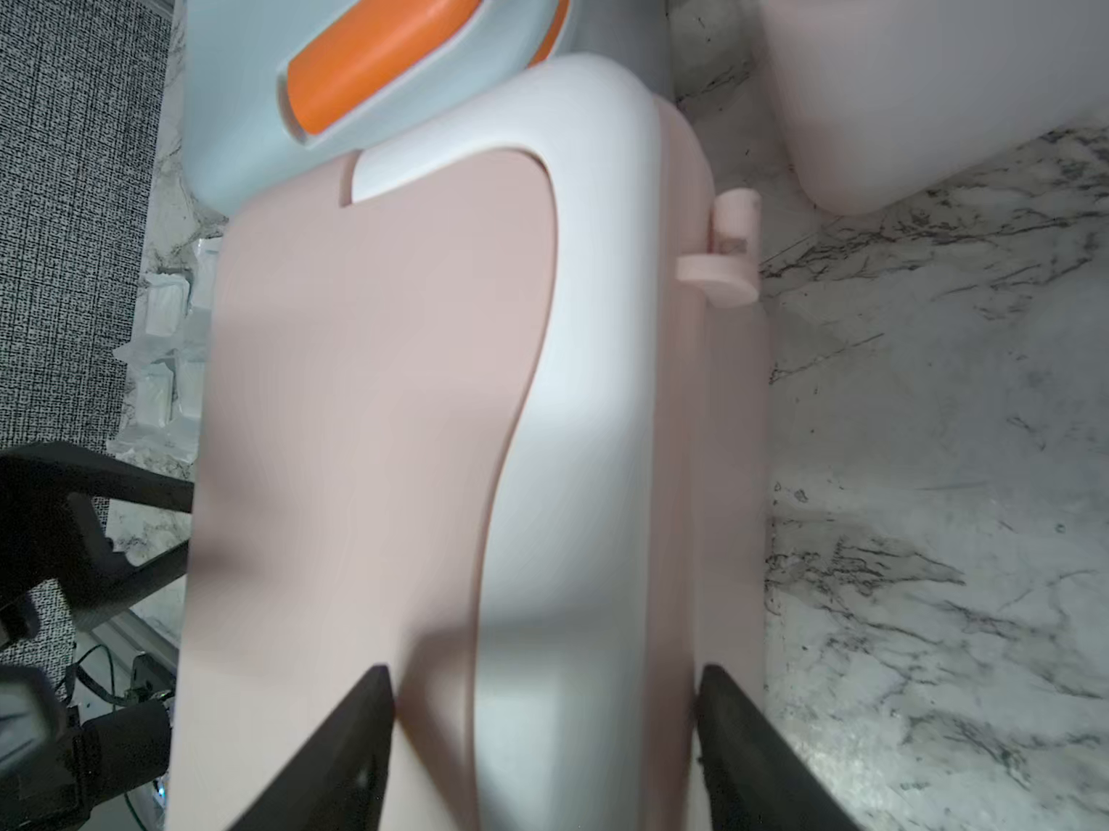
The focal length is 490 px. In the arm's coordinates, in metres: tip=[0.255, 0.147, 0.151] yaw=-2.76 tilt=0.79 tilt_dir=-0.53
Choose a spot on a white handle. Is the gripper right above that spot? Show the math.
White handle: at (569, 451)
Spot straight below the gripper: (550, 700)
Gap right in the picture ≈ 0.010 m
Gap up in the picture ≈ 0.044 m
Picture right, in the arm's axes = (cos(yaw), sin(yaw)) = (cos(-2.76), sin(-2.76)) = (-0.928, -0.372)
Picture up, in the arm's axes = (-sin(yaw), cos(yaw)) = (0.372, -0.928)
Move = gap right * picture right + gap up * picture up = 0.010 * (-0.928, -0.372) + 0.044 * (0.372, -0.928) = (0.007, -0.045) m
Target = tip + move = (0.255, 0.147) + (0.007, -0.045) = (0.262, 0.102) m
Distance to move = sqrt(0.007^2 + (-0.045)^2) = 0.046 m
Lined up (within 0.02 m)? 0.046 >= 0.02, so no
